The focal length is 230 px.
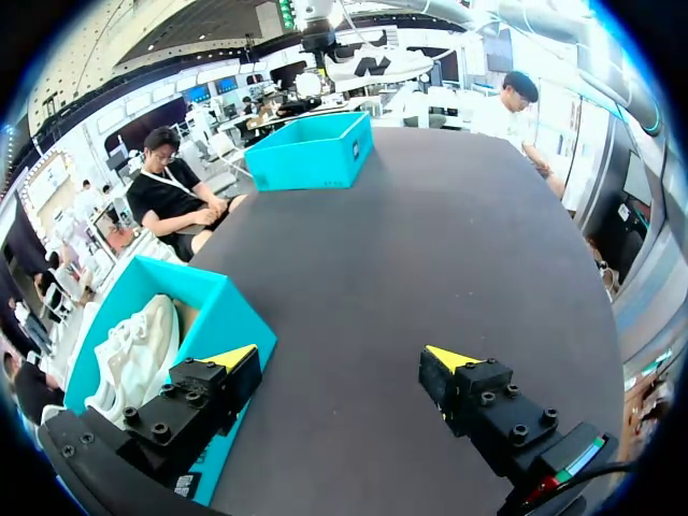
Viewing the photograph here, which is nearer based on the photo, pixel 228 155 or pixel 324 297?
pixel 324 297

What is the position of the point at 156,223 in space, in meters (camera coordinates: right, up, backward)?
(-1.005, 0.218, -0.915)

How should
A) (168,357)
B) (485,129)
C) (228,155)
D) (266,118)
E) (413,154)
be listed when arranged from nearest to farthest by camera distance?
(168,357), (413,154), (485,129), (266,118), (228,155)

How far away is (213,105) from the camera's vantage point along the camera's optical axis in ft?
13.903

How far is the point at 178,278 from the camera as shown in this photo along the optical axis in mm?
268

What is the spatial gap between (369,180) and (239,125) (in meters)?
2.984

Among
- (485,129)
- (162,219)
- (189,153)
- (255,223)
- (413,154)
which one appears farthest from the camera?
(189,153)

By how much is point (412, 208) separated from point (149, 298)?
582 millimetres

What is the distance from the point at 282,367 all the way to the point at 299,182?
0.480 metres

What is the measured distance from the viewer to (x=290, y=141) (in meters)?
0.764

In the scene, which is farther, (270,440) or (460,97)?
(460,97)

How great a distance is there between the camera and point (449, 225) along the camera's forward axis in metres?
0.418

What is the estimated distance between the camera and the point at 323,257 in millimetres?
412

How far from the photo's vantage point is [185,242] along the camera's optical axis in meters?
0.954

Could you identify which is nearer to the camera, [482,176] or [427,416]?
[427,416]

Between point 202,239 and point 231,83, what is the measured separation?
6751 mm

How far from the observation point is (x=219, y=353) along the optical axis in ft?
0.664

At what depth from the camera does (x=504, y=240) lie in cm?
36.7

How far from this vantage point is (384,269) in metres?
0.370

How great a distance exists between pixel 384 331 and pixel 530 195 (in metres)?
0.574

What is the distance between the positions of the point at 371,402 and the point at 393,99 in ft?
13.441

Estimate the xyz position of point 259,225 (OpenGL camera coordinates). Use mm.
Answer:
(-200, 92, -522)

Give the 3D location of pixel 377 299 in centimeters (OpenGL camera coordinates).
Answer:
(5.3, -5.4, -33.4)
